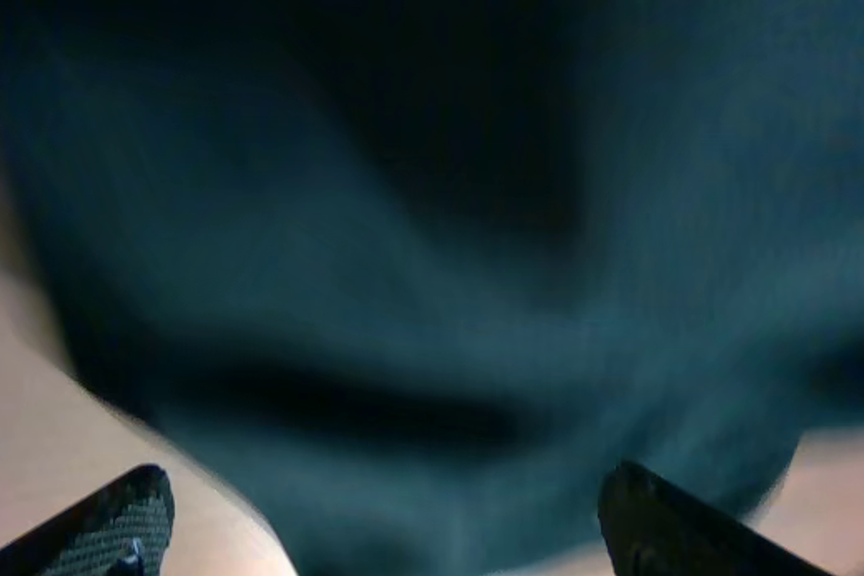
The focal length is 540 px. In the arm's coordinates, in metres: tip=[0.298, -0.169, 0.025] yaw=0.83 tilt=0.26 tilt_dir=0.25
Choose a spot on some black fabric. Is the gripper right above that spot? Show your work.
Black fabric: at (471, 248)
Where the gripper would land: (353, 367)
Offset right in the image ~ 0.025 m
Offset up in the image ~ 0.028 m
Image right, in the arm's axes = (cos(yaw), sin(yaw)) = (cos(0.83), sin(0.83)) = (0.675, 0.738)
Image up, in the arm's axes = (-sin(yaw), cos(yaw)) = (-0.738, 0.675)
Move = offset right * image right + offset up * image up = 0.025 * (0.675, 0.738) + 0.028 * (-0.738, 0.675) = (-0.004, 0.037) m
Goal = tip + move = (0.298, -0.169) + (-0.004, 0.037) = (0.294, -0.132) m
Distance to move = sqrt((-0.004)**2 + 0.037**2) = 0.037 m
Lined up (within 0.02 m)? 0.037 >= 0.02, so no
